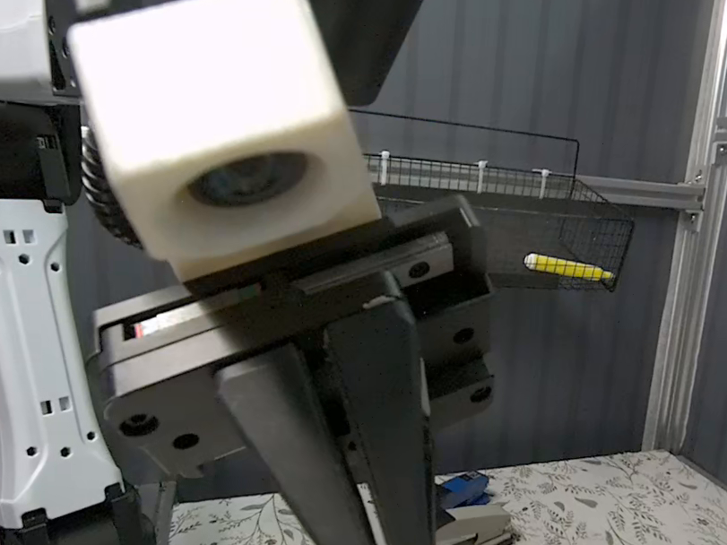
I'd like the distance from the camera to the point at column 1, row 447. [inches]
roughly 16.8 in
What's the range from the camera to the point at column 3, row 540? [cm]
roughly 44.0 cm
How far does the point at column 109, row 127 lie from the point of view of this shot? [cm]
roughly 8.1 cm
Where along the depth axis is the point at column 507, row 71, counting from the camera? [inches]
roughly 30.6 in
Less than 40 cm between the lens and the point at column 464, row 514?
no
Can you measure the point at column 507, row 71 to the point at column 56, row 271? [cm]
roughly 56.2 cm
